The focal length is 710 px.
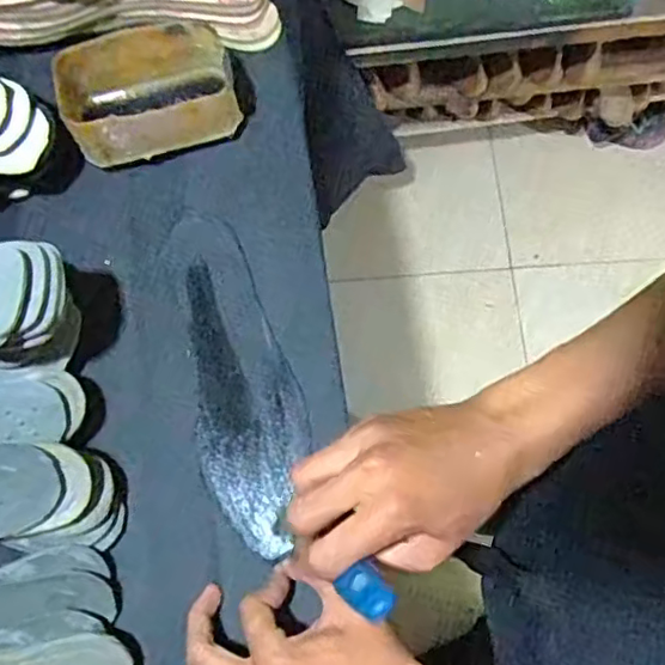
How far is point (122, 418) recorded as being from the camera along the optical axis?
1.630ft

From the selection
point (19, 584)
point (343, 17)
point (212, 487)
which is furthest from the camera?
point (343, 17)

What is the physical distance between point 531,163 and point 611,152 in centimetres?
19.6

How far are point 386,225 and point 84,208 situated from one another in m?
1.046

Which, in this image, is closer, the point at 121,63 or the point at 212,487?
the point at 212,487

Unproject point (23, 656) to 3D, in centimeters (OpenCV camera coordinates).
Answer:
(-18.4, 19.3, 42.3)

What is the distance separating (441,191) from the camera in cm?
154.3

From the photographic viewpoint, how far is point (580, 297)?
152.2 cm

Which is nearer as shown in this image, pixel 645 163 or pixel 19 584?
pixel 19 584

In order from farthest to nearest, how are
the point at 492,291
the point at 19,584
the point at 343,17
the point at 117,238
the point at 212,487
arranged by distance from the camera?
the point at 492,291, the point at 343,17, the point at 117,238, the point at 212,487, the point at 19,584

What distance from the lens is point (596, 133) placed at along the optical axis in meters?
1.572

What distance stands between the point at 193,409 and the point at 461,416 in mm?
198

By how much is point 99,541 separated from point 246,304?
19.3cm

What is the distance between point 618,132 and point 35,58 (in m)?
1.322

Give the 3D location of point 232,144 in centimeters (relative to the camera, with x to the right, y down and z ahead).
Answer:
(-7.9, -14.9, 56.0)

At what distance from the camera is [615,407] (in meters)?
0.372

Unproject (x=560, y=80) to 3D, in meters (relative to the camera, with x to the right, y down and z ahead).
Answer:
(0.375, -0.414, 1.168)

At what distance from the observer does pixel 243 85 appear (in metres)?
0.569

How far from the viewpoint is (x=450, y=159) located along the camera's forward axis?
153.8cm

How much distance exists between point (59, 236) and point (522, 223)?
3.890ft

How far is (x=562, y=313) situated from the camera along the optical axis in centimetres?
150.7

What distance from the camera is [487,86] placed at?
3.783 feet
